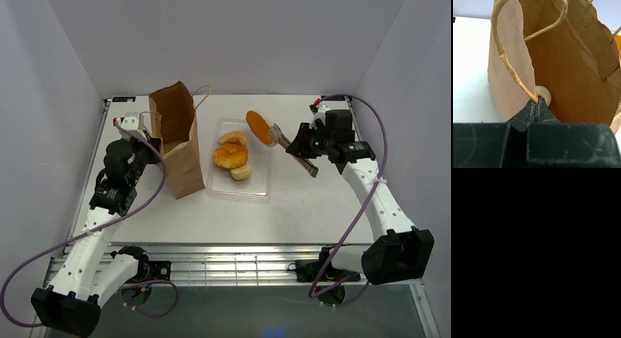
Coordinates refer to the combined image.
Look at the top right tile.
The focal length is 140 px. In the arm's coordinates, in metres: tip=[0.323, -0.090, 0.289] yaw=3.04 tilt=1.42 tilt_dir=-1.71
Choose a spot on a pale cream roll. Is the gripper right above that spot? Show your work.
Pale cream roll: pixel (545, 95)
Going straight down, the gripper lands at: (518, 139)
Error right in the image ≈ 0.055 m
Error up in the image ≈ 0.101 m
Image right, in the arm's axes = (cos(yaw), sin(yaw)) = (cos(3.04), sin(3.04)) = (-0.995, 0.101)
Image up, in the arm's axes = (-sin(yaw), cos(yaw)) = (-0.101, -0.995)
Move = error right · image right + error up · image up = 0.055 · (-0.995, 0.101) + 0.101 · (-0.101, -0.995) = (-0.065, -0.095) m
Goal = tip + move = (0.323, -0.090) + (-0.065, -0.095) = (0.258, -0.185) m
Length of the move = √((-0.065)² + (-0.095)²) = 0.115 m
Lined up (within 0.02 m)? 0.115 ≥ 0.02, so no
